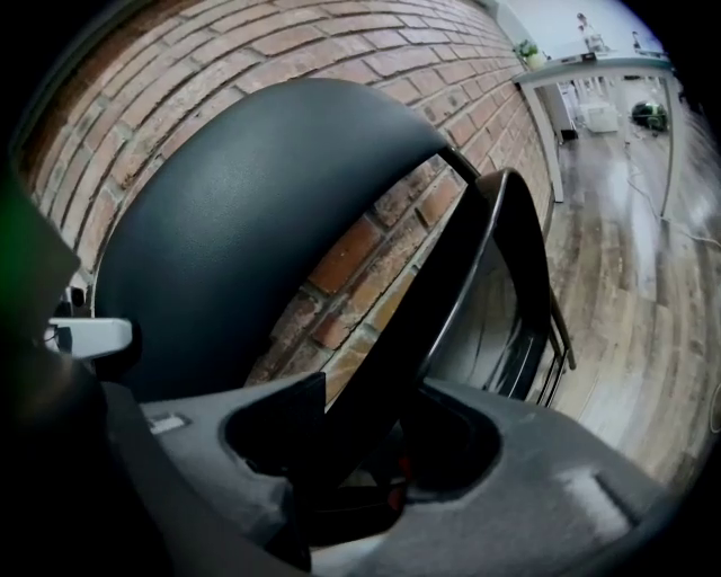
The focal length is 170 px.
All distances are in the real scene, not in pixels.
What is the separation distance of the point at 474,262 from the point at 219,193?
17.1 cm

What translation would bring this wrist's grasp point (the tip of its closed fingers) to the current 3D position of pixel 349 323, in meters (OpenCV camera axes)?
(-0.012, -0.004, 0.134)

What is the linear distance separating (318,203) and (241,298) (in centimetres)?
9.0

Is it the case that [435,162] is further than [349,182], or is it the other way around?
[435,162]

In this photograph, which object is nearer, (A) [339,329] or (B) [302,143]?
(B) [302,143]

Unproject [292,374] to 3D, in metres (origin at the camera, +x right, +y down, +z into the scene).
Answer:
(-0.102, 0.122, 0.221)

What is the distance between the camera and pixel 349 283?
0.740 feet

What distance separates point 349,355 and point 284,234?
204 mm

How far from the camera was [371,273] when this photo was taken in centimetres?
23.5

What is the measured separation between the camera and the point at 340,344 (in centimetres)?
24.3

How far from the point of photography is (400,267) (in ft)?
0.834

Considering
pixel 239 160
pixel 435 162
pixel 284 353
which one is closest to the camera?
pixel 239 160

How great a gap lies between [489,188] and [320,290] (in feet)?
0.661

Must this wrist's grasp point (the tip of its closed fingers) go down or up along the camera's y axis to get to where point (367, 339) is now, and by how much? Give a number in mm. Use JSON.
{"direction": "down", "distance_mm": 26}

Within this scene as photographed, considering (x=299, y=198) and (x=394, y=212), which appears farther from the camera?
(x=394, y=212)

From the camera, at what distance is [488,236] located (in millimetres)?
90

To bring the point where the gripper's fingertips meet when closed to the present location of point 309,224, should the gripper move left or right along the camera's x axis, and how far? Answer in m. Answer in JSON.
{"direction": "left", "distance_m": 0.034}

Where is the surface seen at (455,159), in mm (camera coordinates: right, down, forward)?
(112, -158, 164)

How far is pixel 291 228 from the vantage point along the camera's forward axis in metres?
0.115

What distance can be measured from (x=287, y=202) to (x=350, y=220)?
2.15 inches

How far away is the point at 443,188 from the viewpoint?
0.254m

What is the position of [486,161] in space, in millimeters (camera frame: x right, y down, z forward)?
(284, -296, 291)

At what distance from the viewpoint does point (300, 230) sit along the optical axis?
11.9cm

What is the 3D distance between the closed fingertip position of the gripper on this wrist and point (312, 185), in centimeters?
13.5

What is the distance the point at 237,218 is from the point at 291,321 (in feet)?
0.455

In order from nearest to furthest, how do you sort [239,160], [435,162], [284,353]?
1. [239,160]
2. [284,353]
3. [435,162]

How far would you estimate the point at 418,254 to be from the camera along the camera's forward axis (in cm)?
26.3
